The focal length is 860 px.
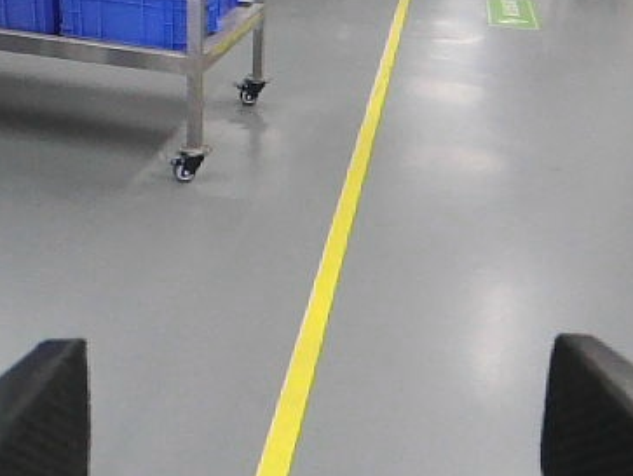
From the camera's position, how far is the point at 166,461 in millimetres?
1584

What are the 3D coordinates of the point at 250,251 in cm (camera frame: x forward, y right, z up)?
(225.7, -17.2, -3.6)

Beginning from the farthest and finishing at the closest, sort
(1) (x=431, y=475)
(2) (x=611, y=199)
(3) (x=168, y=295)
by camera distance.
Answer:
(2) (x=611, y=199) → (3) (x=168, y=295) → (1) (x=431, y=475)

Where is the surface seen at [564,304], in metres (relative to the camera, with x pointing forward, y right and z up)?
(2.139, 0.608, -0.162)

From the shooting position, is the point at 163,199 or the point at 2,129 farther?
the point at 2,129

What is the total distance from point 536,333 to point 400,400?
43.0 centimetres

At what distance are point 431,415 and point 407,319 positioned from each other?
12.99 inches

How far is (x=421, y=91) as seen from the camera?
11.393ft

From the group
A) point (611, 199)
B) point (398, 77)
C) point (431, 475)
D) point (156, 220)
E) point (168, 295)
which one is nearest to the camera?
point (431, 475)

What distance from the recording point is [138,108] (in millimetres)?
3098

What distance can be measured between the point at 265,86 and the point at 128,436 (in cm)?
204.3

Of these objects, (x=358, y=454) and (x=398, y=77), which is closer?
(x=358, y=454)

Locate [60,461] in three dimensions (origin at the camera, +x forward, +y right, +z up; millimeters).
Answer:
(108, -31, -27)

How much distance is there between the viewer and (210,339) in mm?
1913

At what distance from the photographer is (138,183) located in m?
2.561

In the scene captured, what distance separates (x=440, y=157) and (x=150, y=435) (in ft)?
5.148

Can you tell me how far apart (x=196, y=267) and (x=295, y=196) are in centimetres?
49.9

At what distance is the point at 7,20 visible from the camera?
8.335 ft

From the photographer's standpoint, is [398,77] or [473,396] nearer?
[473,396]

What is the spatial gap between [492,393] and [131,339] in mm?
775

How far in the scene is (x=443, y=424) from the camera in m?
1.720

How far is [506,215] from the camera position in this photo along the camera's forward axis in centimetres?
253.8

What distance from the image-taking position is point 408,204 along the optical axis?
8.414ft
